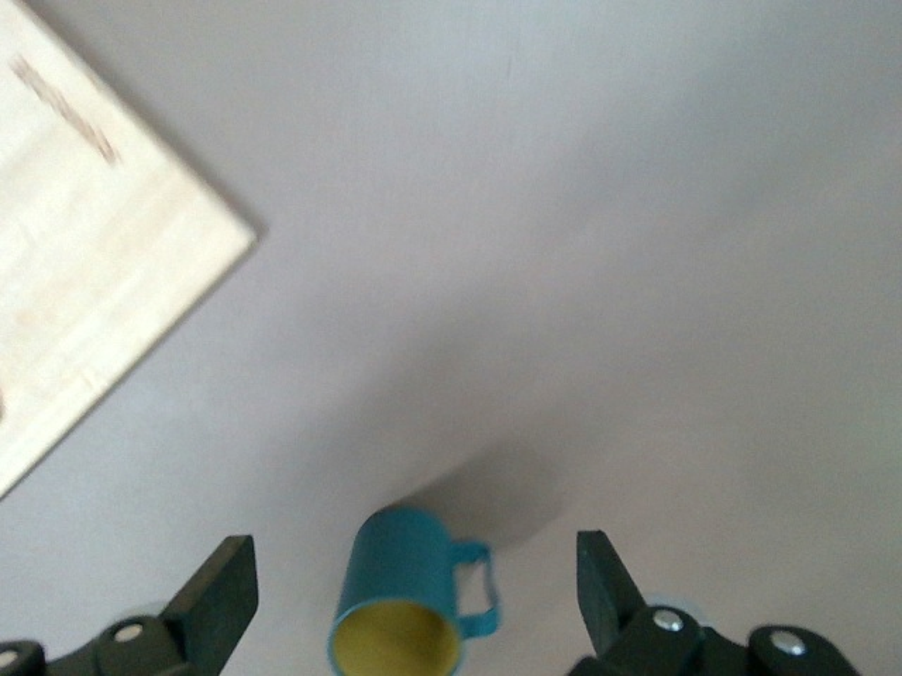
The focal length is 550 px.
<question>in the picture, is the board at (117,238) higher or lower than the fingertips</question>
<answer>The board at (117,238) is higher in the picture.</answer>
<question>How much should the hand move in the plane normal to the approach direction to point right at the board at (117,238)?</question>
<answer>Move the gripper 0.183 m to the left and 0.101 m up.</answer>
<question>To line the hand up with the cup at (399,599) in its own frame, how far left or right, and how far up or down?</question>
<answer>In the tool frame, pointing the fingers straight at the cup at (399,599) calls for a shift of 0.018 m to the left and 0.096 m down.</answer>
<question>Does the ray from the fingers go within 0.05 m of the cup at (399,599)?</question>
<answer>No.</answer>
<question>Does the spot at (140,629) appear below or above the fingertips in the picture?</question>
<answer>In the picture, the spot at (140,629) is below the fingertips.</answer>
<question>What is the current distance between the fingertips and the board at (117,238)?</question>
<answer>It's 0.266 m.</answer>
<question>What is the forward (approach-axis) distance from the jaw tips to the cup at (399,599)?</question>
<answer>I'd say 0.122 m.</answer>
